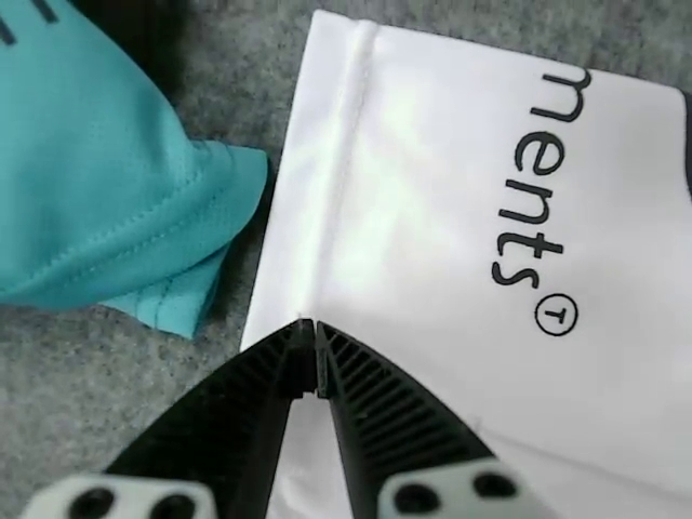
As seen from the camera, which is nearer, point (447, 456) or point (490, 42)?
point (447, 456)

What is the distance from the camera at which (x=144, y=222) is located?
0.12 metres

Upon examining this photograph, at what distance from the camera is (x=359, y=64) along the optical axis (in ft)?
0.46

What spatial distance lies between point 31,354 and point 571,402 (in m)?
0.15

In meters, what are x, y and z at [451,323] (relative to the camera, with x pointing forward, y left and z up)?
(0.137, -0.033, -0.020)

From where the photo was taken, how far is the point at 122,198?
0.368 feet

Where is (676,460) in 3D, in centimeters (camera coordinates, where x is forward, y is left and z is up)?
(13.2, -9.3, -5.6)

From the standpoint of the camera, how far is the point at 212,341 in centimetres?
14.4

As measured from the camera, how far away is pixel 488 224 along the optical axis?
0.448 ft

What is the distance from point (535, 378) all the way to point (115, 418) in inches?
4.75

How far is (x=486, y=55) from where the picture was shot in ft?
0.45

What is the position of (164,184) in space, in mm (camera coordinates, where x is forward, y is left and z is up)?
(113, 39, 16)

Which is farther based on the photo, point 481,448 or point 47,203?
point 47,203

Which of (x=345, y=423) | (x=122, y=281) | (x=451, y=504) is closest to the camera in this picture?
(x=451, y=504)

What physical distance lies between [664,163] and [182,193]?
0.13m

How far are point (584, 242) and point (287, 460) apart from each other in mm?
102

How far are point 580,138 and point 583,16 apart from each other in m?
0.04

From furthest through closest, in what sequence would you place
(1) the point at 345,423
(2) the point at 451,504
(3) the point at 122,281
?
(3) the point at 122,281
(1) the point at 345,423
(2) the point at 451,504

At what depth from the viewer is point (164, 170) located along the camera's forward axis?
0.11 meters

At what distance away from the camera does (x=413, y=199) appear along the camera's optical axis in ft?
0.45

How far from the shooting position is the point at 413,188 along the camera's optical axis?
0.451 ft

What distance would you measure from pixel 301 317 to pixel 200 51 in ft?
0.27

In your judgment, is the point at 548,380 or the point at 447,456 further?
the point at 548,380
